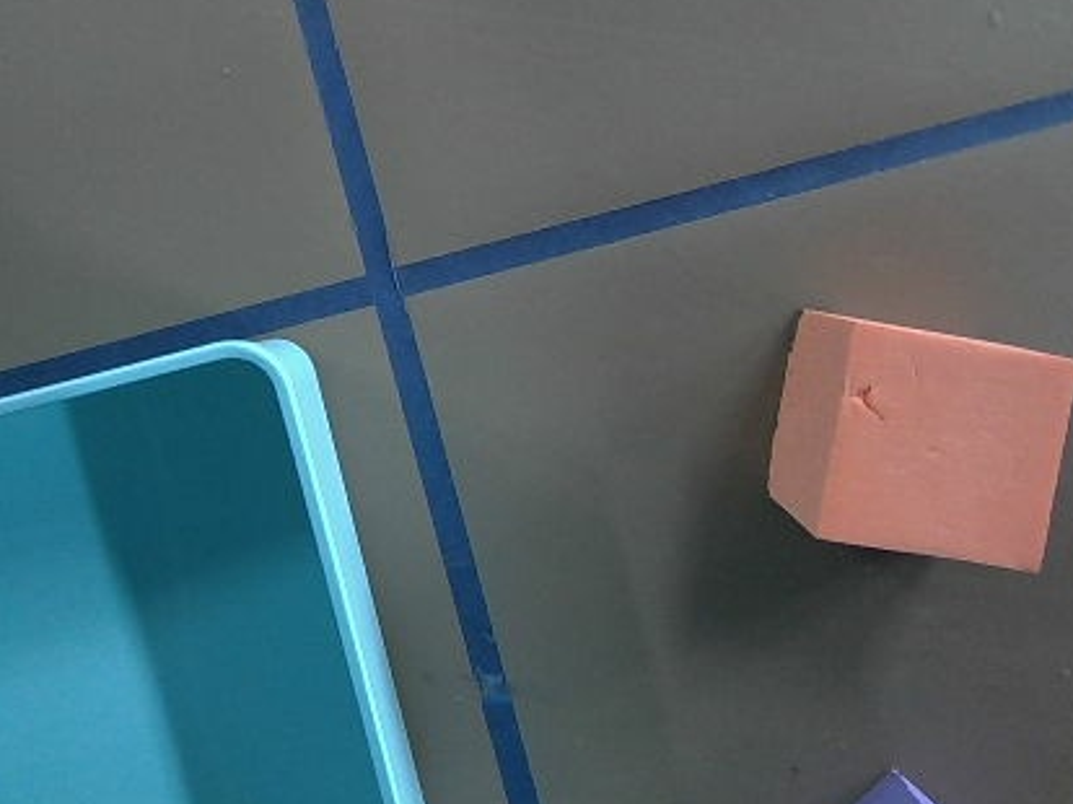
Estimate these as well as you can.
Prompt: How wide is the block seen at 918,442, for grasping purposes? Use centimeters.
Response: 8.0 cm

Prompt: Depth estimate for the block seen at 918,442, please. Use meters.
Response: 0.327 m

